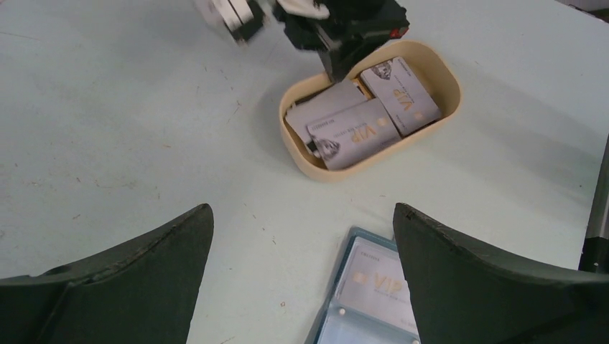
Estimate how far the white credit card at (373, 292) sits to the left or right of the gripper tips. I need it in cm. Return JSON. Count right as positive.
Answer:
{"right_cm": 6.2}
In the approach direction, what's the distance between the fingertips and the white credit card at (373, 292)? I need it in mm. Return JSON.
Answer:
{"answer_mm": 12}
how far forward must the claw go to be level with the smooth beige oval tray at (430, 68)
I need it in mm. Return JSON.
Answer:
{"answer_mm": 223}
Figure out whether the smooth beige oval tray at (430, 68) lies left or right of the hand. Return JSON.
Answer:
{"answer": "right"}
